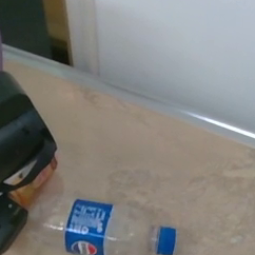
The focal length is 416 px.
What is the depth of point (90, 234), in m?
0.429
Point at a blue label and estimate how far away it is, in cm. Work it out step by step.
Position in the image: (90, 229)
Opposite edges: (82, 254), (91, 201)
Size in pixels = √((91 - 82)² + (254 - 201)²) = 54 px
Actual size ≈ 5.8 cm
Depth = focal length · actual size / size in pixels = 416 · 5.8 / 54 = 44.7 cm
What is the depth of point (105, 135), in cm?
60.5
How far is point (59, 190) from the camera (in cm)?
53.8
